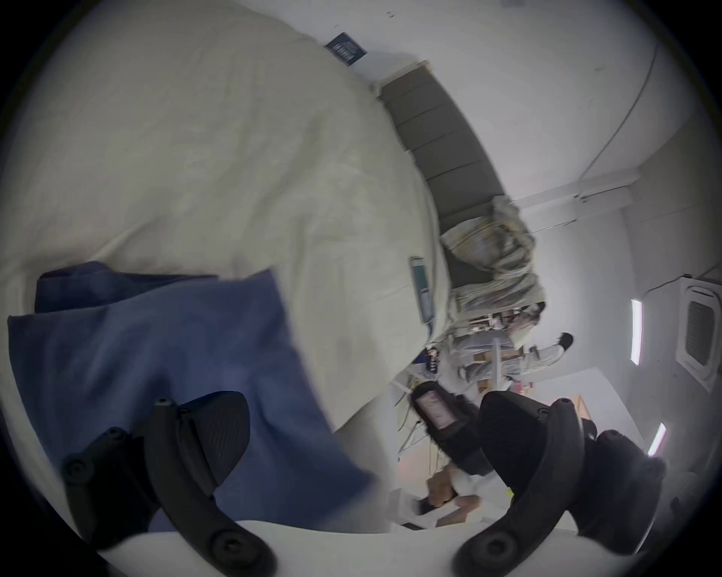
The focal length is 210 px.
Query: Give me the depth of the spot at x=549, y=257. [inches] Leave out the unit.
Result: 137.1
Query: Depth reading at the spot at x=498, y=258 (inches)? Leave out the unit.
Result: 22.4
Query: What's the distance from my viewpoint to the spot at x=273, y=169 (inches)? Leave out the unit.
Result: 8.4
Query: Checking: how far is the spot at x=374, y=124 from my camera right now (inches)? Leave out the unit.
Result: 21.2
